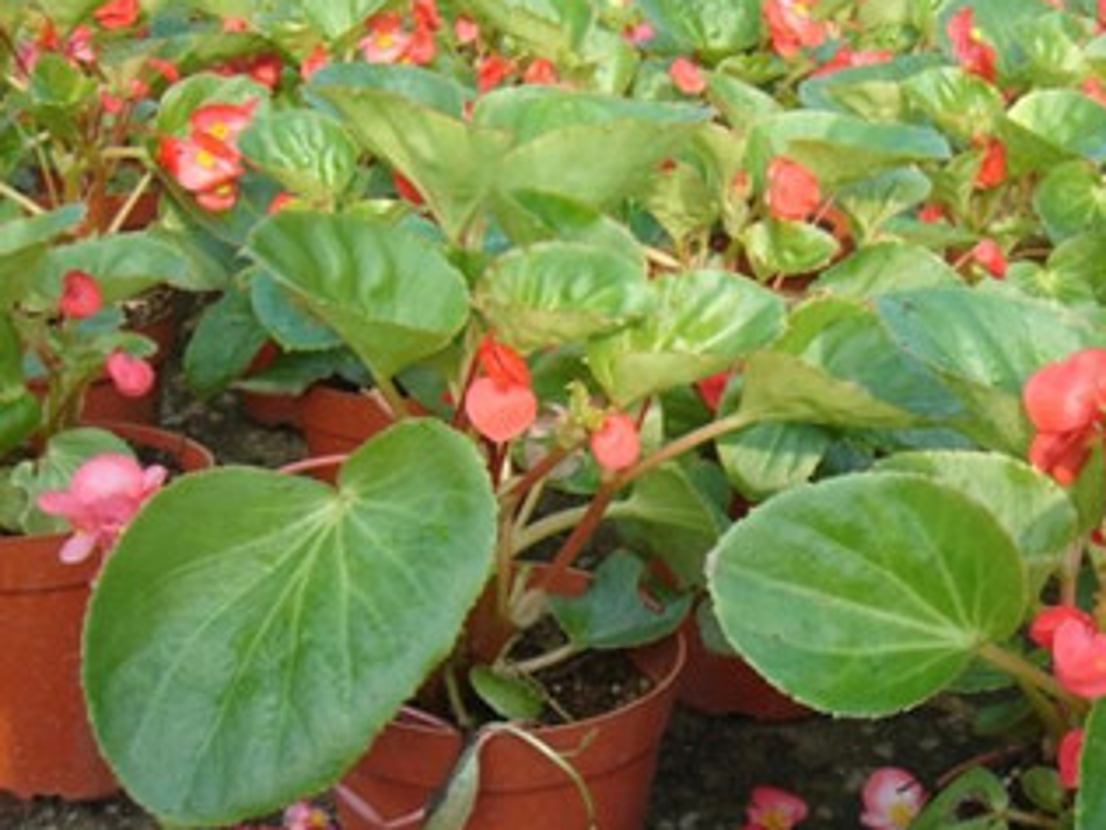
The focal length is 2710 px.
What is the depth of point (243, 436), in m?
1.542
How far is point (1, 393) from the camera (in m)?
1.069
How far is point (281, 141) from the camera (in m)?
1.082
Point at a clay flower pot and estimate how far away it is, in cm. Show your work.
Position in the image: (337, 418)
Edges: (299, 422), (390, 415)
Size in the image = √((390 - 299)² + (422 - 415)²) = 91 px
Physical size ≈ 4.4 cm
Depth = focal length · physical size / size in the image = 2710 · 4.4 / 91 = 131.0 cm
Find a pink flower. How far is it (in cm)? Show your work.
Position in the image: (99, 502)
Edges: (61, 548), (162, 467)
Size in the image = √((162 - 61)² + (548 - 467)²) = 129 px
Physical size ≈ 4.4 cm
Depth = focal length · physical size / size in the image = 2710 · 4.4 / 129 = 92.4 cm
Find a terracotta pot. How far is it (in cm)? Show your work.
Position in the image: (729, 684)
Edges: (687, 660), (806, 716)
Size in the image = √((806 - 687)² + (716 - 660)²) = 132 px
Physical size ≈ 5.8 cm
Depth = focal length · physical size / size in the image = 2710 · 5.8 / 132 = 119.1 cm
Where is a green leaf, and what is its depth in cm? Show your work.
Position in the image: (281, 621)
Edges: (110, 761), (477, 457)
Size in the image = √((477 - 110)² + (761 - 457)²) = 477 px
Physical size ≈ 14.7 cm
Depth = focal length · physical size / size in the image = 2710 · 14.7 / 477 = 83.5 cm
